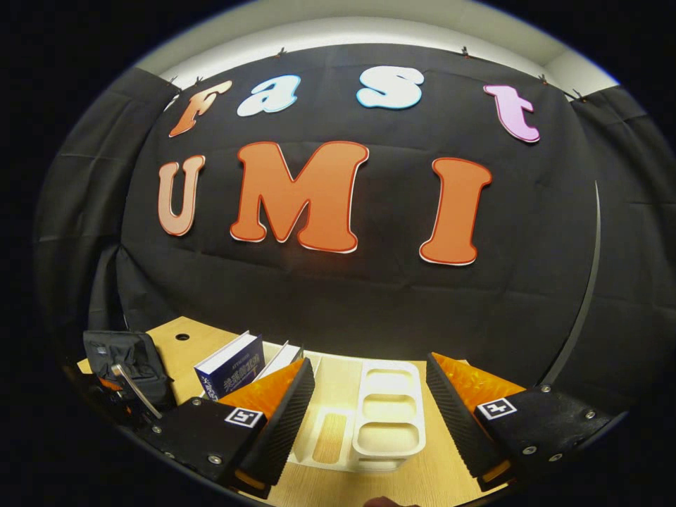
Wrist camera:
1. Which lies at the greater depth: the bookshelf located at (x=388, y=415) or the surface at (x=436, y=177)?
surface at (x=436, y=177)
